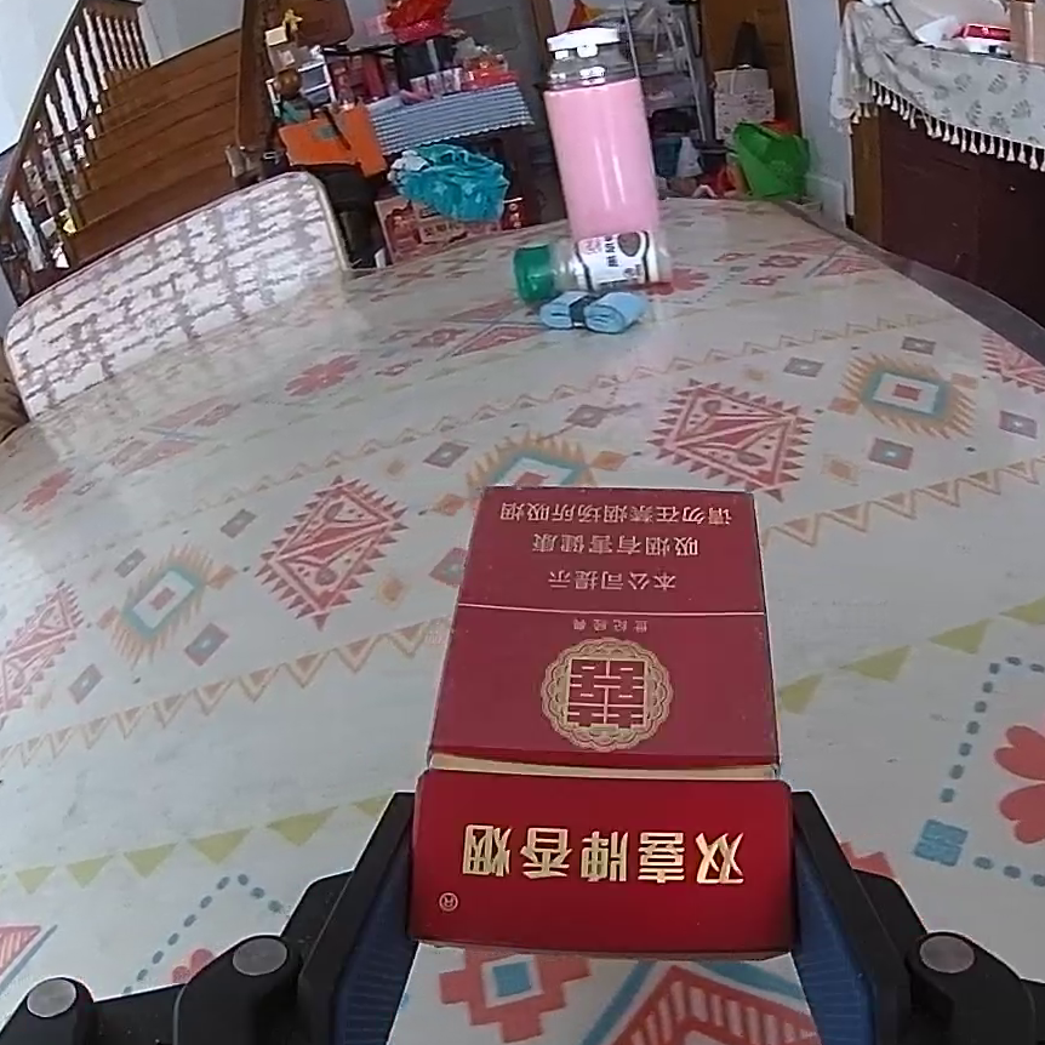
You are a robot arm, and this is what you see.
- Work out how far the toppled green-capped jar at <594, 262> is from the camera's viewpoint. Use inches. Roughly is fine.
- It's 18 in away.
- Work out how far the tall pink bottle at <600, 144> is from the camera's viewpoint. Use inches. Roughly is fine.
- It's 18 in away.
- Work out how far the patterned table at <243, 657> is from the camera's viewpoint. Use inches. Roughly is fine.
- It's 11 in away.
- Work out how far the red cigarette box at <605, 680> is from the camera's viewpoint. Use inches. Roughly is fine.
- It's 5 in away.
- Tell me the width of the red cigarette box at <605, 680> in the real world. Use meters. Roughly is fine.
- I'd put it at 0.05 m.
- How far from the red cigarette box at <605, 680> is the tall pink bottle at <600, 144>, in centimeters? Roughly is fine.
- The distance is about 47 cm.
